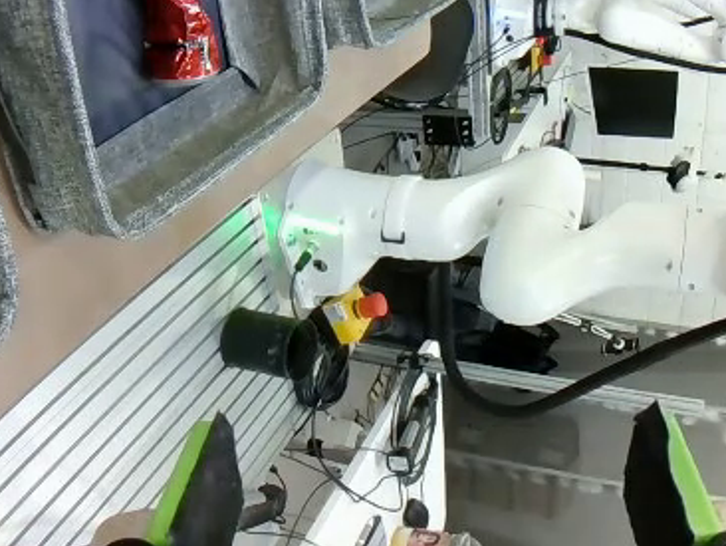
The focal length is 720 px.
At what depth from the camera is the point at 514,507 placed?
317.0 cm

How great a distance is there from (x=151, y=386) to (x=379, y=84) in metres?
0.464

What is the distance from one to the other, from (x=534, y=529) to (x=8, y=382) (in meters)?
3.001

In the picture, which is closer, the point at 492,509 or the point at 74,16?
the point at 74,16

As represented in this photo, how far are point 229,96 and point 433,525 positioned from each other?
1212 mm

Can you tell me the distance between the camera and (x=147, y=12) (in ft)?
1.559

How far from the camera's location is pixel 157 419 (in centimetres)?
80.4

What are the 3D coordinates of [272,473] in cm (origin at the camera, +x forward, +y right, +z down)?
(106.0, -13.8, 30.4)

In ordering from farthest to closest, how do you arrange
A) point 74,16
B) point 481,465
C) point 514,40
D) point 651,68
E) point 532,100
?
point 481,465 → point 651,68 → point 532,100 → point 514,40 → point 74,16

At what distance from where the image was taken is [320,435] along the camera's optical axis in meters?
1.190

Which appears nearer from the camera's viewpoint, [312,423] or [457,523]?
[312,423]

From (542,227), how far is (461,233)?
0.391ft

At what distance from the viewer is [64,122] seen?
360mm

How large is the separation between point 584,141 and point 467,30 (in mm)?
1945

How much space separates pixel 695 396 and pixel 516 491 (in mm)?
1175

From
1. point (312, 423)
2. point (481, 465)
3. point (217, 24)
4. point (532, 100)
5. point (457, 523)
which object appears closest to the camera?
point (217, 24)

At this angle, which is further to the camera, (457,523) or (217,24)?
(457,523)

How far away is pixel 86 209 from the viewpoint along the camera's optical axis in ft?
1.273

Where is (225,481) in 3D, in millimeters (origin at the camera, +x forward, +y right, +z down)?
(135, -27, 40)

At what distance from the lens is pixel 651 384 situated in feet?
12.152

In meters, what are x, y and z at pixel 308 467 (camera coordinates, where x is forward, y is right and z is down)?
(1.093, -0.086, 0.302)

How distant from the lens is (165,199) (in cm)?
45.0

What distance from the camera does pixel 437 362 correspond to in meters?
1.285
